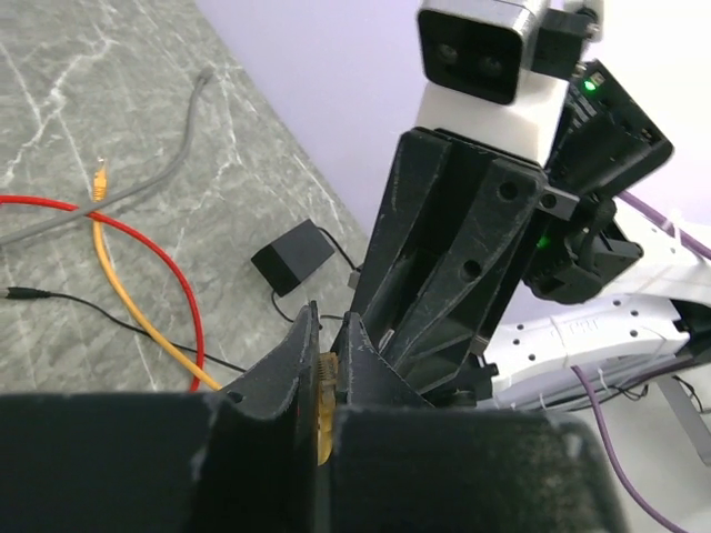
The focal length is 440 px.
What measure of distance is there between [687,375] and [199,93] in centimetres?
86.0

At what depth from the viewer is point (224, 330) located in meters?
0.423

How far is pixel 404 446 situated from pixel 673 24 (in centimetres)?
66.1

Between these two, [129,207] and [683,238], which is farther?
[129,207]

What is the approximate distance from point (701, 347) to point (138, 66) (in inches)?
27.48

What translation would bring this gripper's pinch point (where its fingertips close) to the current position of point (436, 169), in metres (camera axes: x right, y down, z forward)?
(0.039, -0.058, 0.025)

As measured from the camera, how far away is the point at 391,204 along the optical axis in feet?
0.592

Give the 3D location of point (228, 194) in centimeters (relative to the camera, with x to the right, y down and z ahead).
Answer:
(-15.3, -9.1, 53.0)

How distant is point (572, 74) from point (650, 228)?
223 millimetres

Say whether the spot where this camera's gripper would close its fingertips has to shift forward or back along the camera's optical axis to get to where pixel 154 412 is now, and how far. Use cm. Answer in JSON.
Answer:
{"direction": "back", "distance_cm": 11.7}

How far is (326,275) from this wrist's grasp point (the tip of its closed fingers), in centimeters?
45.1

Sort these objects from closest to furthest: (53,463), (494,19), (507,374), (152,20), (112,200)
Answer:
(53,463) → (494,19) → (112,200) → (507,374) → (152,20)

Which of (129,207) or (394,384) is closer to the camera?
(394,384)

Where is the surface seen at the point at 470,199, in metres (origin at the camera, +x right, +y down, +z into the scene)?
(0.049, -0.029, 0.181)

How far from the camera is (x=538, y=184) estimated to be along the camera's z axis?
15.7 centimetres

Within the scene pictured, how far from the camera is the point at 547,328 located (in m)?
0.459

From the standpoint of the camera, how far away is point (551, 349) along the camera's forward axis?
44.6cm

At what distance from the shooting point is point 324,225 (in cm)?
66.6

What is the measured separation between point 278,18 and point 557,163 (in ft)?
2.074

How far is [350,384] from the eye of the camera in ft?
0.275

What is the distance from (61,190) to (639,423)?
2.805 feet

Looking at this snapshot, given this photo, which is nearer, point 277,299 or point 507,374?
point 507,374

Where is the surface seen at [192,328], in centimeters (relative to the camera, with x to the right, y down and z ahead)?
(-14.8, 5.4, 39.7)

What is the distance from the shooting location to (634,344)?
0.436 meters

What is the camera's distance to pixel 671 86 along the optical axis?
20.42 inches

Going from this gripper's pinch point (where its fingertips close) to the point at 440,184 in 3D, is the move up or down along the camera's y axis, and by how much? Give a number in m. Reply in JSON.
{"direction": "up", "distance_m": 0.053}

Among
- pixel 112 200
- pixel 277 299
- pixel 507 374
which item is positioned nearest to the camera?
pixel 112 200
